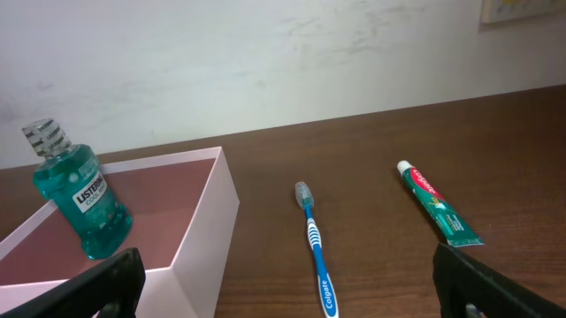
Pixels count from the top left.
Prompt: If the toothpaste tube gets towed away from the middle of the image, which side goes first, right or left?
Response: Right.

Prompt: Pulling the toothpaste tube toward the side edge of the photo it's farthest from: left or right?
Response: Left.

